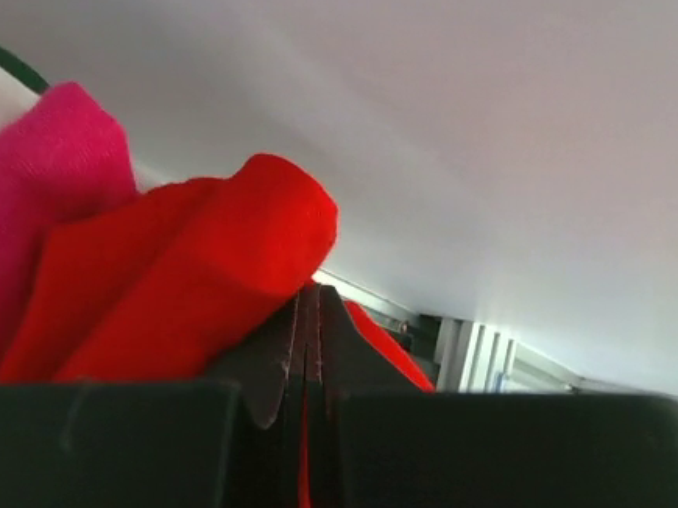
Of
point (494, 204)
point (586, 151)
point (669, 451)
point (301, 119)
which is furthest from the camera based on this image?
point (494, 204)

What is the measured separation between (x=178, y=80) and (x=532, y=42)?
107mm

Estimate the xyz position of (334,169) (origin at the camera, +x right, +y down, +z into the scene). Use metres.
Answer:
(-0.002, -0.031, 0.224)

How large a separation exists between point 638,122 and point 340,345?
91mm

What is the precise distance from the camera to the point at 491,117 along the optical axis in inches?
6.13

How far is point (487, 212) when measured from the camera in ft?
0.749

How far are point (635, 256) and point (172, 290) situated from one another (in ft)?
0.666

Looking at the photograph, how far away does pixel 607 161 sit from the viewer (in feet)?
0.537

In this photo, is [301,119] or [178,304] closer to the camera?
[178,304]

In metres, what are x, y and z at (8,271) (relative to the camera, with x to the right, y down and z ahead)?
(-0.051, 0.003, 0.092)

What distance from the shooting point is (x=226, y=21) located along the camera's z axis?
141mm

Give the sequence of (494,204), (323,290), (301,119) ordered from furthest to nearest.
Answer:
1. (494,204)
2. (301,119)
3. (323,290)

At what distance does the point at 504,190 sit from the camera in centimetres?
20.3

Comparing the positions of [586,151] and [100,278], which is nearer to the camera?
[100,278]

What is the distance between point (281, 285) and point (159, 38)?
9.5 cm

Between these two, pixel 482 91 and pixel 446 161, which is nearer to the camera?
pixel 482 91

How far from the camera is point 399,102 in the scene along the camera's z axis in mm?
159

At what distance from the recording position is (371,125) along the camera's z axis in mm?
178

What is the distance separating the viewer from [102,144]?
0.338ft

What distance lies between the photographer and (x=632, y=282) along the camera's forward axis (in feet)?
0.901

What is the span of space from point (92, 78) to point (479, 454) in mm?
197

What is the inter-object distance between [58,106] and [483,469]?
0.309 ft

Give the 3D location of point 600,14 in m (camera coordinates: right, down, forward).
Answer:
(0.046, -0.042, 0.107)
